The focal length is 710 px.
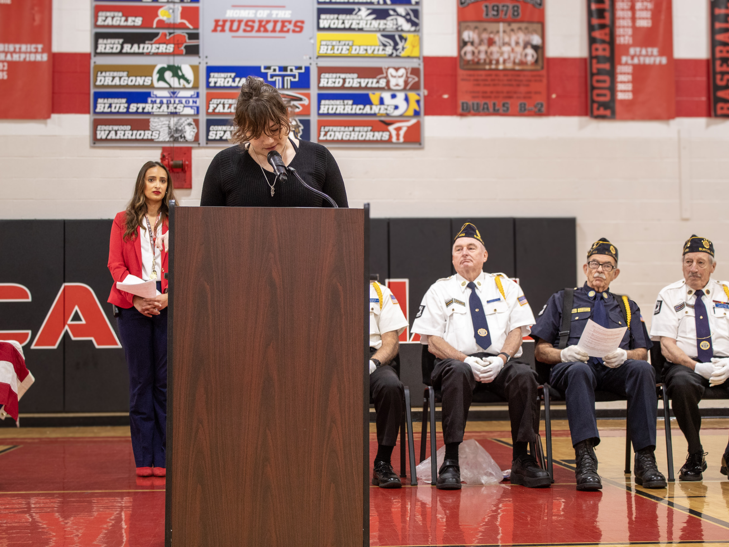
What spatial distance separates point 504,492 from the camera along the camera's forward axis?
3.33 metres

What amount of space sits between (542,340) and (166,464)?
8.48 feet

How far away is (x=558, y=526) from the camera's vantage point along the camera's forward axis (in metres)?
2.67

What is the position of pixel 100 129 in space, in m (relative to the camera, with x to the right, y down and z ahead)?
(-2.35, -1.28, 6.37)

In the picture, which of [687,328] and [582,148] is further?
[582,148]

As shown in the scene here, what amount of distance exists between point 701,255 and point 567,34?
11.0ft

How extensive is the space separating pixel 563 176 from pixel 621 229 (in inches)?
28.5

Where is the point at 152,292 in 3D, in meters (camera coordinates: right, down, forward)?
(-1.04, 0.09, 3.50)

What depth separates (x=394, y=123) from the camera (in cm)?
651

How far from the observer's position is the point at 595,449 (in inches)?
180

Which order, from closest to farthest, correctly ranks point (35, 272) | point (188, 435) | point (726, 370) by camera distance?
point (188, 435), point (726, 370), point (35, 272)

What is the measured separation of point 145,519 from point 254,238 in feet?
5.31

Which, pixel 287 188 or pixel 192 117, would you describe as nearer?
pixel 287 188

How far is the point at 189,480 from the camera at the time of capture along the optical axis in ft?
5.74

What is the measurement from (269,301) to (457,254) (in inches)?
92.6

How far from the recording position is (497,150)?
21.6 ft

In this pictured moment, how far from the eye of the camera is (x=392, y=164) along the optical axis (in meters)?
6.54

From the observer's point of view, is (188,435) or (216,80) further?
(216,80)

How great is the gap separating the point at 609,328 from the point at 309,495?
8.12 feet

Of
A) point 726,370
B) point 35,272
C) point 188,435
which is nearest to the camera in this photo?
point 188,435

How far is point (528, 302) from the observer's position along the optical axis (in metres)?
6.37

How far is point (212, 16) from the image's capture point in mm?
6400

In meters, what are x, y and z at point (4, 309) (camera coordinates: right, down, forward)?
(-3.07, 0.31, 6.13)
